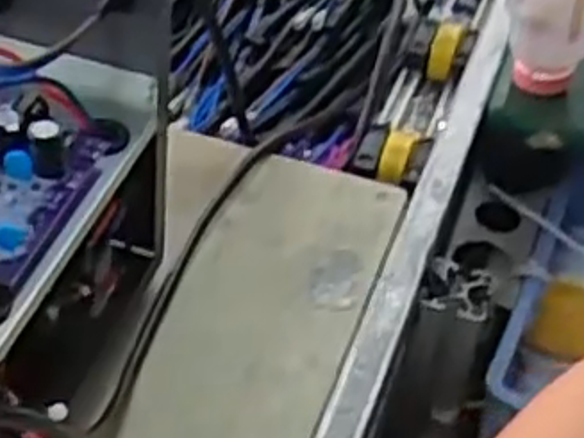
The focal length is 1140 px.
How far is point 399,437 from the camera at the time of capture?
0.759m

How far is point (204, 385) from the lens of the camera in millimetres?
597

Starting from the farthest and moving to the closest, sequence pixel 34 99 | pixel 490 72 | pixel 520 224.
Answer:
1. pixel 490 72
2. pixel 520 224
3. pixel 34 99

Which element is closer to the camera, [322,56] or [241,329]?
[241,329]

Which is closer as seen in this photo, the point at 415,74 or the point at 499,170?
the point at 499,170

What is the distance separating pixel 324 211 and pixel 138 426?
0.666ft

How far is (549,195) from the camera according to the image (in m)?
0.801

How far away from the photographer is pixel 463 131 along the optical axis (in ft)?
2.612

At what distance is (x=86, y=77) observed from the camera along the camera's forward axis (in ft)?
1.869

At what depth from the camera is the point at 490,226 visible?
2.541ft

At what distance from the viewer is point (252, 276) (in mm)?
666

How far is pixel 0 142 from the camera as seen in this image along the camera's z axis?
1.611 ft

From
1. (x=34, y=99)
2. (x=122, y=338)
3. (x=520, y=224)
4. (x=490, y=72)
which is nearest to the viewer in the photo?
(x=34, y=99)

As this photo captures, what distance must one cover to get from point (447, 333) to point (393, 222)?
0.075m

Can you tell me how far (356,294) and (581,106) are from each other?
0.252 m

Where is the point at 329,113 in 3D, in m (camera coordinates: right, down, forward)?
(0.028, -0.079, 0.864)

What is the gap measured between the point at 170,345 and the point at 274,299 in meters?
0.071

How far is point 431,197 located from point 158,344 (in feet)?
0.689

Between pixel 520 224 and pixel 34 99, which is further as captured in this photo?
pixel 520 224

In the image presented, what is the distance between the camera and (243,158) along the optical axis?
740mm

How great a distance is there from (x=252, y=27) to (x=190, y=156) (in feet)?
0.761

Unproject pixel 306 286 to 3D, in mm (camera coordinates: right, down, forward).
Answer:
(8, 39, 662)

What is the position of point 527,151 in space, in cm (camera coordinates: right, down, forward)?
(15.8, -4.6, 78.9)
